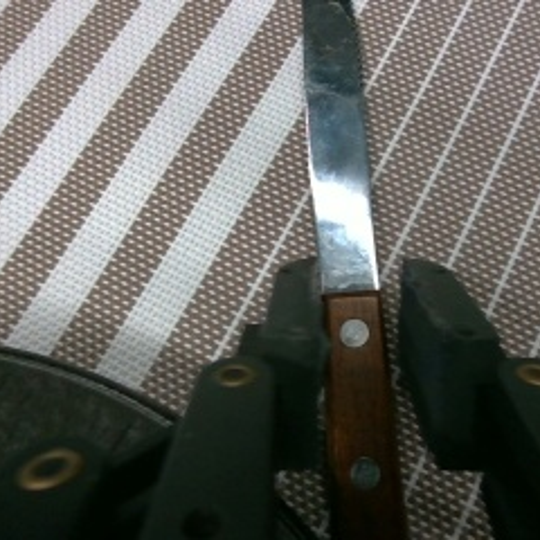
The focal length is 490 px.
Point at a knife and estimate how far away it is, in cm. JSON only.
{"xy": [361, 417], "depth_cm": 8.3}
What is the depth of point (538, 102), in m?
0.125
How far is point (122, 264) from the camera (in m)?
0.117
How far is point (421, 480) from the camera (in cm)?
10.4
